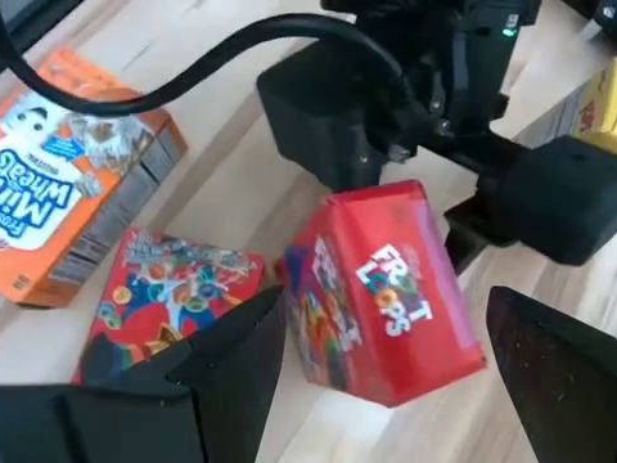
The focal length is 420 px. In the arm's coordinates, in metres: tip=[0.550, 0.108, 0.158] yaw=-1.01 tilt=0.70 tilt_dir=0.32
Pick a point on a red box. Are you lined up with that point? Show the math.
Red box: at (378, 313)
Going straight down, the gripper lands at: (380, 310)
Gap right in the image ≈ -0.001 m
Gap up in the image ≈ -0.001 m
Image right, in the arm's axes = (cos(yaw), sin(yaw)) = (cos(-1.01), sin(-1.01)) = (0.532, -0.847)
Image up, in the arm's axes = (-sin(yaw), cos(yaw)) = (0.847, 0.532)
Move = gap right × image right + gap up × image up = -0.001 × (0.532, -0.847) + (-0.001) × (0.847, 0.532) = (-0.001, 0.000) m
Goal = tip + move = (0.550, 0.108) + (-0.001, 0.000) = (0.549, 0.108) m
Distance to move = √((-0.001)² + 0.000²) = 0.001 m
Lined up (within 0.02 m)? 0.001 < 0.02, so yes
